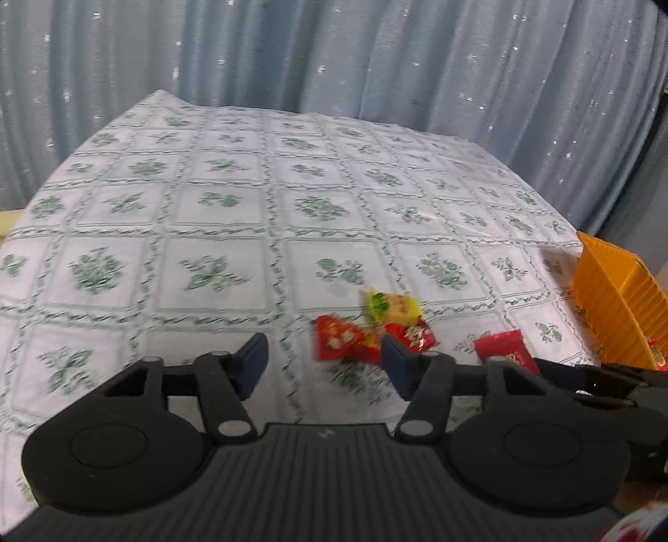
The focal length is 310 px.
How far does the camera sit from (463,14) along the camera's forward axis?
49.1 cm

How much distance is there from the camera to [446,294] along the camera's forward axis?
0.849 ft

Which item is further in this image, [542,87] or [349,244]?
[542,87]

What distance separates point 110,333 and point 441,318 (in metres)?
0.24

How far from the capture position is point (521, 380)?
7.5cm

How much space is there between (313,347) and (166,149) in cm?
32.5

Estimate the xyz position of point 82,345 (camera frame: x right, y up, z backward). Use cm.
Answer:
(-16.0, -5.4, -15.4)

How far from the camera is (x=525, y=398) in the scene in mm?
62

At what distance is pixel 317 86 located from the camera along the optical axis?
554 millimetres

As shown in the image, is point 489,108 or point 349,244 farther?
point 489,108

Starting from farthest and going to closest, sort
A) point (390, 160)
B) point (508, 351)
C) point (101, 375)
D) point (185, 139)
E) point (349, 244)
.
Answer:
point (390, 160) → point (185, 139) → point (349, 244) → point (508, 351) → point (101, 375)

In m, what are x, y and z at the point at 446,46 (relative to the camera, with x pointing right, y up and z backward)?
(0.284, 0.510, -0.557)

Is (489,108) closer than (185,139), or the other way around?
(185,139)

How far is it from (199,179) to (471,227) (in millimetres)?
321

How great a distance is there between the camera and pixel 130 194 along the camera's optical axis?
0.27 m

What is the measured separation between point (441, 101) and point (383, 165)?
1.263 ft

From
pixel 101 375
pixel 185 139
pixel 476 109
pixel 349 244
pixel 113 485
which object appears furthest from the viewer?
pixel 476 109

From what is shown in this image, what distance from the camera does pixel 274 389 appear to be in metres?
0.17

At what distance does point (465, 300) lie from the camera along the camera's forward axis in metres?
0.26

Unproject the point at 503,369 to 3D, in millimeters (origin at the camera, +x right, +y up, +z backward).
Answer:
(55, -33, -82)

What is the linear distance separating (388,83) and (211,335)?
2.131 feet

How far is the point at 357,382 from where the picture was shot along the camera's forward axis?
18.5 centimetres

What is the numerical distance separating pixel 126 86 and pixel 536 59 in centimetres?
105.7
